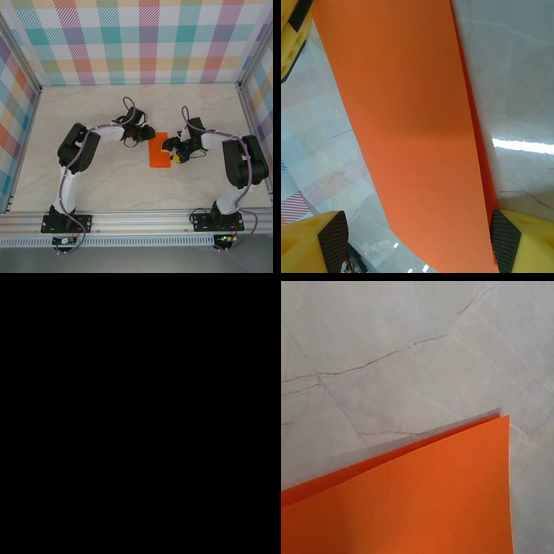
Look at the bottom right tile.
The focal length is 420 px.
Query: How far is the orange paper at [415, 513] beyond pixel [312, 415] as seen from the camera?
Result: around 2.4 cm
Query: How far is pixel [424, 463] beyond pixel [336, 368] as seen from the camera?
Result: around 2.2 cm
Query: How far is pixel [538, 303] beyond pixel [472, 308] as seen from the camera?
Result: around 2.8 cm
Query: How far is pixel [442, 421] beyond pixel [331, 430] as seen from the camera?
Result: around 2.8 cm
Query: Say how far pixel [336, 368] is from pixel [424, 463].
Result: around 3.8 cm
